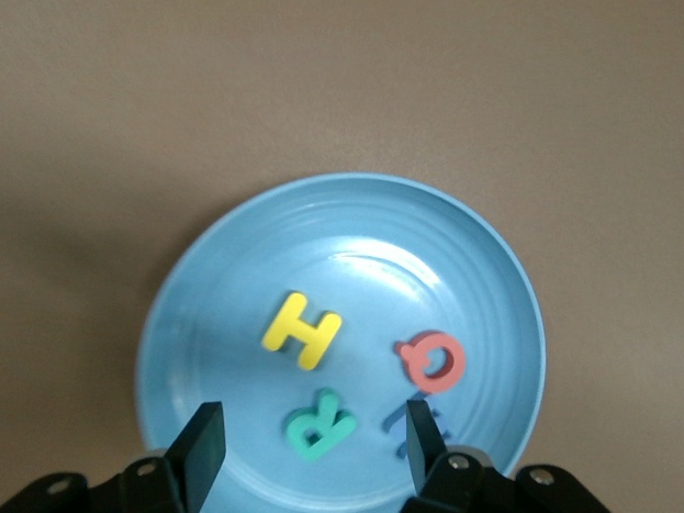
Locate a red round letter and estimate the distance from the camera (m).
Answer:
(433, 360), 0.226 m

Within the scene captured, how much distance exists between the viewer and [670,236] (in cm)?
24.9

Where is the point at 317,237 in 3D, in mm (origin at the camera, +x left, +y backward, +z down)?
(12, -209, -9)

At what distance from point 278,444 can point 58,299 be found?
127 millimetres

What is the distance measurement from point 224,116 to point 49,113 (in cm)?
7.5

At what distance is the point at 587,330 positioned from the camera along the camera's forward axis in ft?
0.81

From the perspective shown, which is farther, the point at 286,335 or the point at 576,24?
the point at 576,24

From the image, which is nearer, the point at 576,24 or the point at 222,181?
the point at 222,181

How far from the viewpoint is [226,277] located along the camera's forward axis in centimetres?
20.0

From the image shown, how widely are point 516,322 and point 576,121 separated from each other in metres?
0.12

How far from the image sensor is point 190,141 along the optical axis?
0.652 ft

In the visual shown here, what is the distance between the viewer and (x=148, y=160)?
196mm

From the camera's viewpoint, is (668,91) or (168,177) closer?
(168,177)

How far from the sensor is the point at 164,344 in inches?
7.44

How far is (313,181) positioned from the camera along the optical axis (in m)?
0.19

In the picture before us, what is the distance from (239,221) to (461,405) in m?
0.15

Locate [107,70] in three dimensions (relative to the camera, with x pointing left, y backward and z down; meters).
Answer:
(0.106, -0.190, -0.083)

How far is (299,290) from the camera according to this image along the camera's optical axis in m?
0.21
